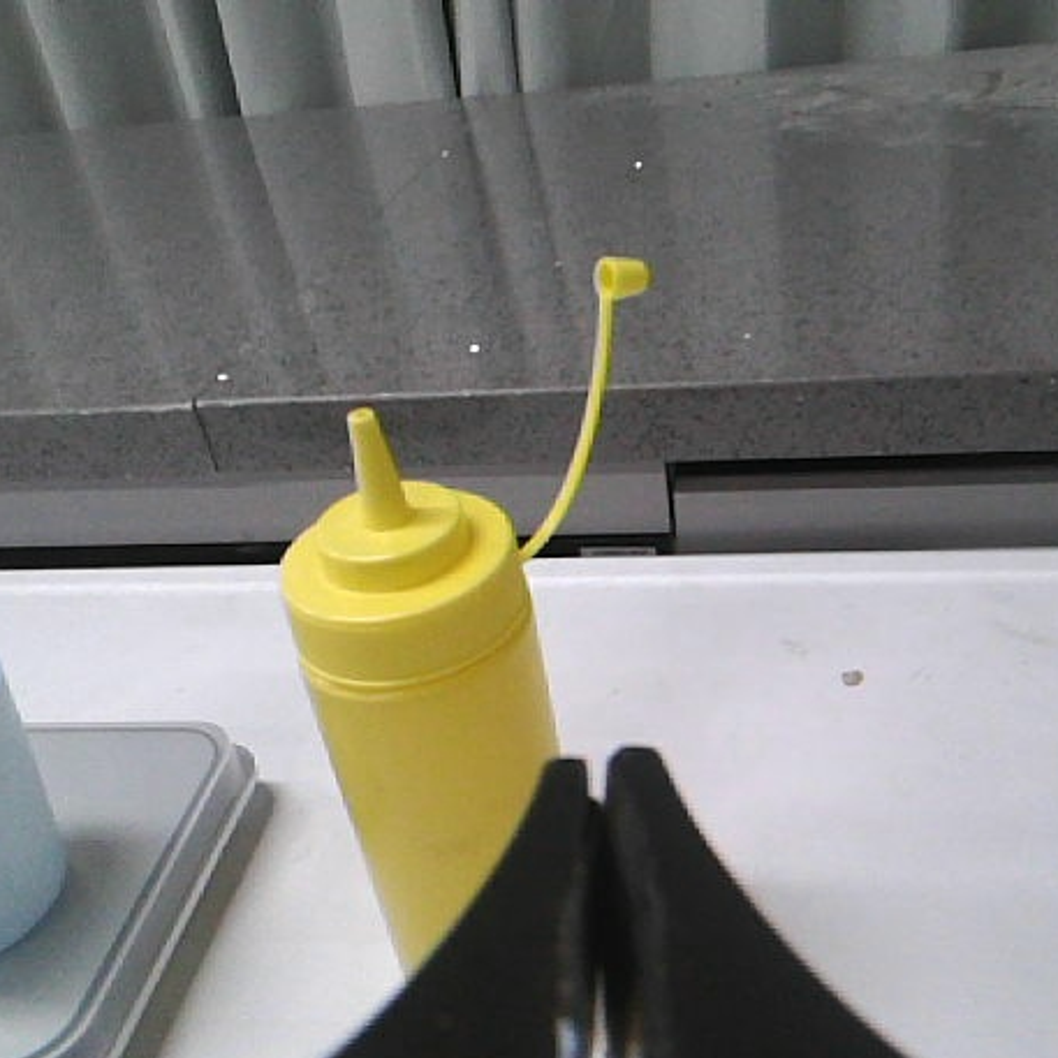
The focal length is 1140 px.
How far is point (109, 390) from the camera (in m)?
0.58
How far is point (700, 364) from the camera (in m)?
0.53
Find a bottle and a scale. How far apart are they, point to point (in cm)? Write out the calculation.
Bottle: pixel (403, 589), depth ≈ 28.4 cm
Scale: pixel (28, 1029), depth ≈ 33.9 cm
Gap in the image plane ≈ 17.8 cm
Depth gap = 33.9 − 28.4 = 5.5 cm
Total distance = √(gap in the image plane² + depth gap²) = √(17.8² + 5.5²) = 18.6 cm
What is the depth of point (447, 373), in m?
0.55
